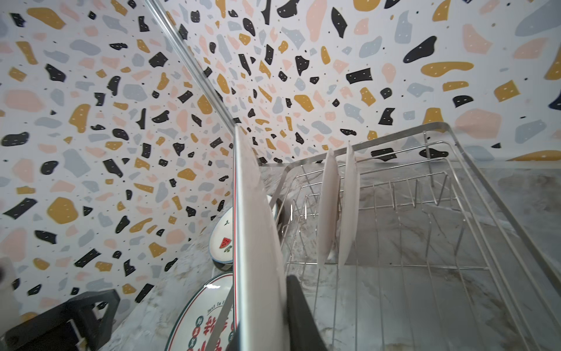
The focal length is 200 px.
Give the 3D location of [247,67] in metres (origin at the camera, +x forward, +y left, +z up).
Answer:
(0.584, 0.086, 0.297)

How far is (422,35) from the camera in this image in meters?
0.322

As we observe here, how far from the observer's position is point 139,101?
624 mm

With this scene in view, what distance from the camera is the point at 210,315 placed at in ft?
1.277

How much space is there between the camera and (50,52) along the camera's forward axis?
0.505 meters

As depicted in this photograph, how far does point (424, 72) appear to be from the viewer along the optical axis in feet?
1.147

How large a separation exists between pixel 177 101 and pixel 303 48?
1.568 ft

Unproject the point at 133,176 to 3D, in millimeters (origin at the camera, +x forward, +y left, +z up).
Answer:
(616, 450, -6)

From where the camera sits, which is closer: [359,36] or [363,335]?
[363,335]

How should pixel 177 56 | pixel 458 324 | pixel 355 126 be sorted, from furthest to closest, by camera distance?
pixel 177 56 → pixel 355 126 → pixel 458 324

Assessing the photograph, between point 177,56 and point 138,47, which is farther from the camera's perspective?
point 177,56

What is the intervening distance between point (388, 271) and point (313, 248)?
5.46 inches

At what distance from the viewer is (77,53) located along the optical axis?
535 mm

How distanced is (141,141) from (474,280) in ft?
2.667

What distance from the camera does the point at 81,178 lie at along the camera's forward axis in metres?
0.544

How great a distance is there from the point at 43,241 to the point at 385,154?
34.90 inches

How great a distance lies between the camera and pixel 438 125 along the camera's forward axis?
31.3 centimetres
